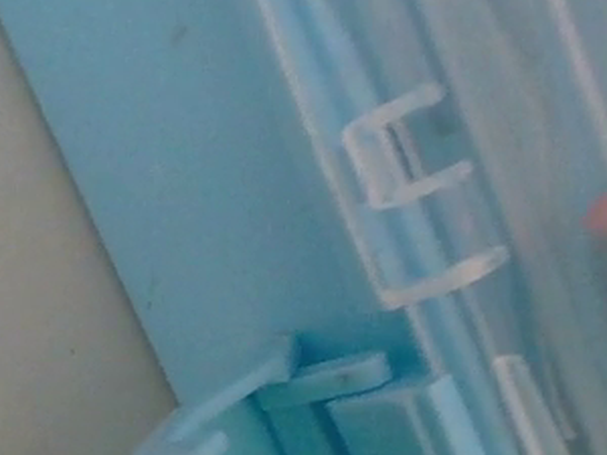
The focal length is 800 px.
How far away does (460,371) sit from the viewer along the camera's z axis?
9.0 cm

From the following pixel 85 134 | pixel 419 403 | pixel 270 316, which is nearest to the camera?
pixel 419 403

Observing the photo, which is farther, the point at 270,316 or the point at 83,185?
the point at 83,185

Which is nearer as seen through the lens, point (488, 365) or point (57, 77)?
point (488, 365)

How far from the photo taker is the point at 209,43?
104mm

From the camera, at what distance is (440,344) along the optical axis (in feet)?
0.296

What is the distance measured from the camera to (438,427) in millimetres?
88

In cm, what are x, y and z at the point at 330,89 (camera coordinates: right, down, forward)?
(0.3, -1.5, 8.8)

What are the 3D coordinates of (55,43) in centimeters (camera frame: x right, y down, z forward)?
(-4.0, -2.9, 13.1)

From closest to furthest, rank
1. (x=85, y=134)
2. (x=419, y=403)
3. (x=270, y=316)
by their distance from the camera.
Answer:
(x=419, y=403) → (x=270, y=316) → (x=85, y=134)

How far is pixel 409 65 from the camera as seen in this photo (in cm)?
8.8

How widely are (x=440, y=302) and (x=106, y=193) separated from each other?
6.8 centimetres

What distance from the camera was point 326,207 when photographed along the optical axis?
9.1 centimetres

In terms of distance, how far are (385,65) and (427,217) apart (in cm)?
1.7

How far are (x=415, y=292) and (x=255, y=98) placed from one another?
0.032 meters

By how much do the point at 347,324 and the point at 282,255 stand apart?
14 millimetres

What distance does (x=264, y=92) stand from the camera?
0.097 m

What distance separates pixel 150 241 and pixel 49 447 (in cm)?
3.8

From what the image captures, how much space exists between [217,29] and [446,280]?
43 millimetres

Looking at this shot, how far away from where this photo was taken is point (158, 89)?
0.115 meters

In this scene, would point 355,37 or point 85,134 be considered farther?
point 85,134

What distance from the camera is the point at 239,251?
0.112 meters

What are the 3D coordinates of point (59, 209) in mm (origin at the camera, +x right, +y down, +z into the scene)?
(-43, -3, 142)
